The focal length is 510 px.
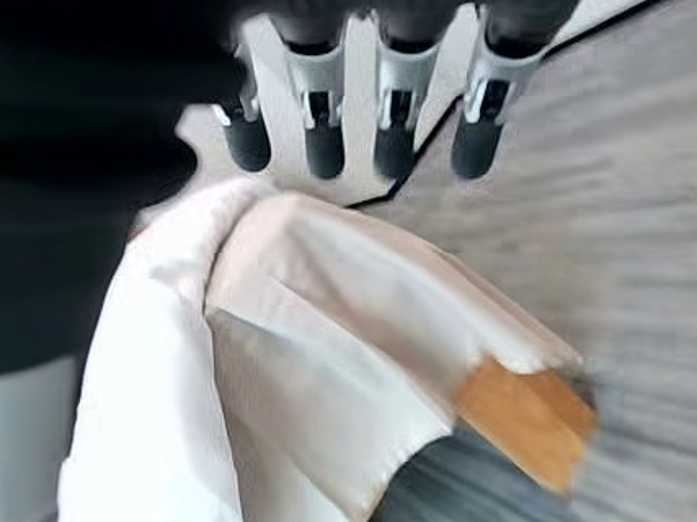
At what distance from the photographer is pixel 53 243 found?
2.56 inches

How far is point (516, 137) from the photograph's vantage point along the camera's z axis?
4.507ft

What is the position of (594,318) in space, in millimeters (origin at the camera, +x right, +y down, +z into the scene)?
(391, 92, 830)

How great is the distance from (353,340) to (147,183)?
0.471 meters

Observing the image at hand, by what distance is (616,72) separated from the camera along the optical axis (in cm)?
125.3

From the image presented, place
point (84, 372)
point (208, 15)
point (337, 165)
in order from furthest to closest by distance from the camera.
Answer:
1. point (337, 165)
2. point (84, 372)
3. point (208, 15)

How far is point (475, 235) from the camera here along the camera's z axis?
1209 mm

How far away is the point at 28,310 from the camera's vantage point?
0.070 m

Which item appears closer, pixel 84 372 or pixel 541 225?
pixel 84 372

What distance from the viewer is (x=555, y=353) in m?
0.606

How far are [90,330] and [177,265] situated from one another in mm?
439

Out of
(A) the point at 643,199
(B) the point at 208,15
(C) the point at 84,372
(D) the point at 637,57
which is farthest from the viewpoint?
(D) the point at 637,57

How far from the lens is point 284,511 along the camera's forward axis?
51.5cm

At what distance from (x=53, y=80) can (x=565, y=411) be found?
0.751 metres

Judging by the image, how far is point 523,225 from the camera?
3.663ft

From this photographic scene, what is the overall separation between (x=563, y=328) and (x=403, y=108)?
0.801 m

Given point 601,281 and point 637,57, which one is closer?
point 601,281

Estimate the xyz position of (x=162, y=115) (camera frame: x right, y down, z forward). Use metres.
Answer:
(-0.023, -0.018, 0.064)

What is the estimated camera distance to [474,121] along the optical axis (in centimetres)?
13.9

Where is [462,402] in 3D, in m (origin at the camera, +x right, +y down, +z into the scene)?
(0.139, 0.172, 0.637)

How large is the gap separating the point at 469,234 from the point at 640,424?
0.626 meters

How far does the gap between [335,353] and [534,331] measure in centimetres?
24.0

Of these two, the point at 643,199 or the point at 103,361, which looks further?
the point at 643,199
